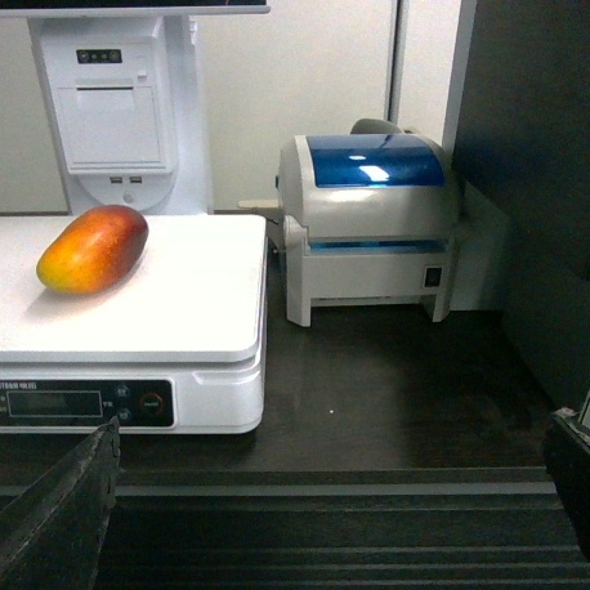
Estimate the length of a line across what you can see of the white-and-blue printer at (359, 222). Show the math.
True size ~ 18.5 cm
Edge pixels: (279, 225), (469, 218)
Size in pixels = sqrt((469 - 279)**2 + (225 - 218)**2) = 190 px
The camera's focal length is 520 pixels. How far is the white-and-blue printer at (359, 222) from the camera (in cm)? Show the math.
Distance = focal length * true size / size in pixels = 520 * 18.5 / 190 = 50.6 cm
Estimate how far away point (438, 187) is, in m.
0.496
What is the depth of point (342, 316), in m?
0.577
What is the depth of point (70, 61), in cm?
55.2
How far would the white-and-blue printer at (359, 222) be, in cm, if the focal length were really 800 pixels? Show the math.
Distance = focal length * true size / size in pixels = 800 * 18.5 / 190 = 77.9 cm
